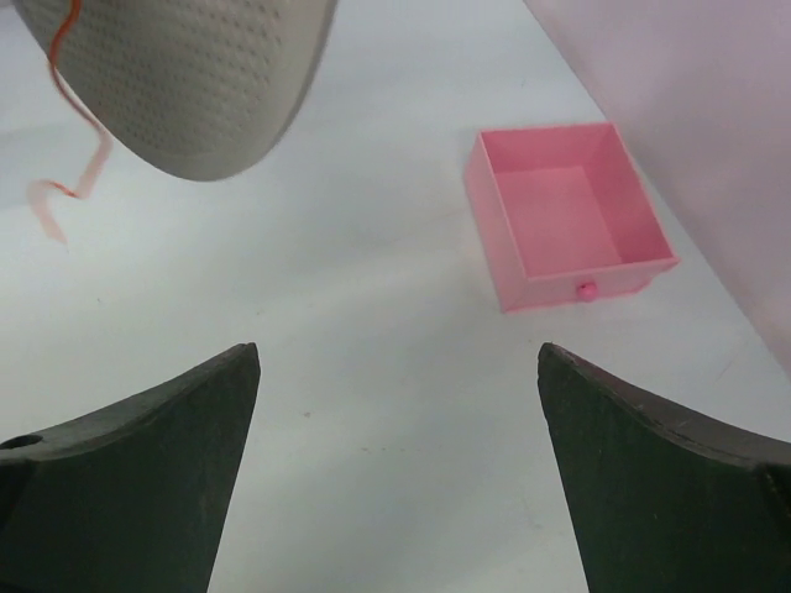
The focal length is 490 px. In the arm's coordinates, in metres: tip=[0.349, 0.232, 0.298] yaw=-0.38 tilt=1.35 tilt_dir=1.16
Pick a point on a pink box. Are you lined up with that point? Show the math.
Pink box: pixel (570, 229)
Spot straight below the gripper: (353, 469)
Error right in the picture ~ 0.220 m
Error up in the picture ~ 0.246 m
Picture right, in the arm's axes = (cos(yaw), sin(yaw)) = (cos(-0.38), sin(-0.38)) = (0.929, -0.371)
Picture up, in the arm's axes = (-sin(yaw), cos(yaw)) = (0.371, 0.929)
Move = error right * picture right + error up * picture up = 0.220 * (0.929, -0.371) + 0.246 * (0.371, 0.929) = (0.296, 0.147) m
New position = tip + move = (0.349, 0.232) + (0.296, 0.147) = (0.645, 0.379) m
Length of the move = sqrt(0.296**2 + 0.147**2) = 0.330 m
Lined up (within 0.02 m)? 0.330 >= 0.02, so no
